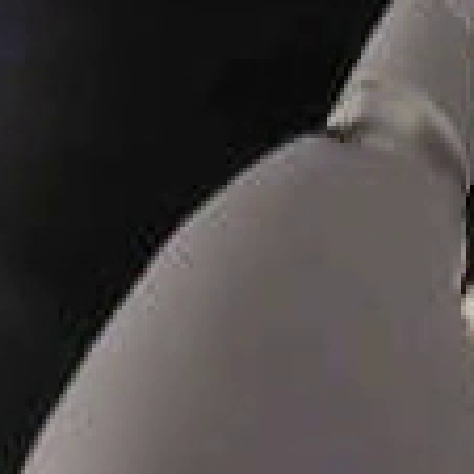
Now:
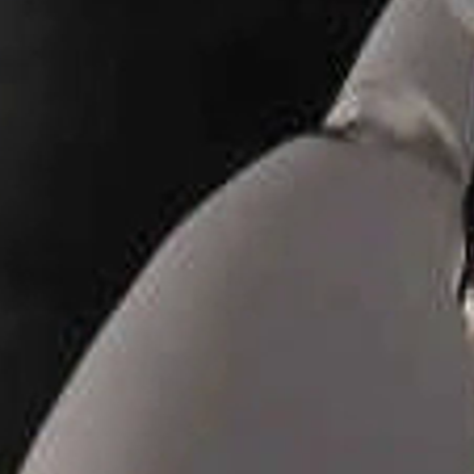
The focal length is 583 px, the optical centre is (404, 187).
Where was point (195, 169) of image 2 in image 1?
[215, 181]
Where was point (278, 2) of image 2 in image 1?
[302, 19]
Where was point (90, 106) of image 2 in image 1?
[111, 111]
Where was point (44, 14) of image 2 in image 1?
[67, 16]
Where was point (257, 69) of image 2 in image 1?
[280, 85]
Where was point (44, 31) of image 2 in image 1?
[66, 33]
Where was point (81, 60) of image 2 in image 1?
[104, 65]
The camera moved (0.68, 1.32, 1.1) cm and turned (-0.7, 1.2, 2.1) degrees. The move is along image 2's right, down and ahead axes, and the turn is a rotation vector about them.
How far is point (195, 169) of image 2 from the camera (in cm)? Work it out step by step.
In image 1: (215, 181)
Lens distortion: too large to triangulate
Depth ≈ 80.4 cm
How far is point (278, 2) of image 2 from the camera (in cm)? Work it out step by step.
In image 1: (302, 19)
Lens distortion: too large to triangulate
Depth ≈ 82.2 cm
